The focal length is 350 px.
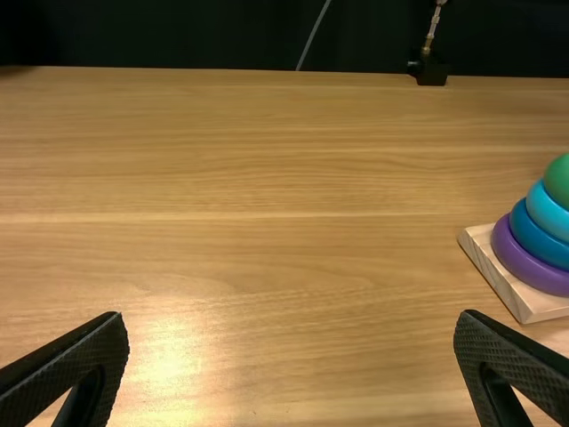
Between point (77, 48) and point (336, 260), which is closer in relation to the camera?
point (336, 260)

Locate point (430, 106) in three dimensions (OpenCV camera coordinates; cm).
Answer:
(20.8, -15.4, 50.4)

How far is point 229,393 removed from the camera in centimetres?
19.9

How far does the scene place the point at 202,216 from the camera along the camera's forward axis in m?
0.309

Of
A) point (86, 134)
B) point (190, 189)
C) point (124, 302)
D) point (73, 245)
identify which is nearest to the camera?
point (124, 302)

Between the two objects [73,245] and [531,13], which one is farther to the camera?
[531,13]

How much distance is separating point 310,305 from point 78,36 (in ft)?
1.800

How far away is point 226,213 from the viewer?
312 millimetres

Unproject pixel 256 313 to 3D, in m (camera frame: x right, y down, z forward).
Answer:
(-0.021, 0.070, 0.239)

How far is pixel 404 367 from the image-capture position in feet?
0.705

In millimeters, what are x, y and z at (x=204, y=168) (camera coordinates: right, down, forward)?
(-86, -45, 362)

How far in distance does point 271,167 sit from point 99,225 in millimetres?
172

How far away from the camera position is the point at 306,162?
380 mm

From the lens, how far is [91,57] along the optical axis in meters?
0.544

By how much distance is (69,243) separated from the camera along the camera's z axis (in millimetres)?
278

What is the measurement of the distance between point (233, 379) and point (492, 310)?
18.8 centimetres

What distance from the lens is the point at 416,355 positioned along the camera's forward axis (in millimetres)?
221

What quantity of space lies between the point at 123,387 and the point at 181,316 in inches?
2.07

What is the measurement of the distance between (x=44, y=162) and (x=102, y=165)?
62 mm

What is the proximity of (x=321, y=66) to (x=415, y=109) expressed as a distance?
0.183m

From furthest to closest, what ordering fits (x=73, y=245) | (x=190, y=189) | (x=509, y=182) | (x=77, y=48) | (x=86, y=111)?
(x=77, y=48) → (x=86, y=111) → (x=509, y=182) → (x=190, y=189) → (x=73, y=245)

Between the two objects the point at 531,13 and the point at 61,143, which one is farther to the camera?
the point at 531,13

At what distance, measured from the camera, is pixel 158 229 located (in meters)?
0.295
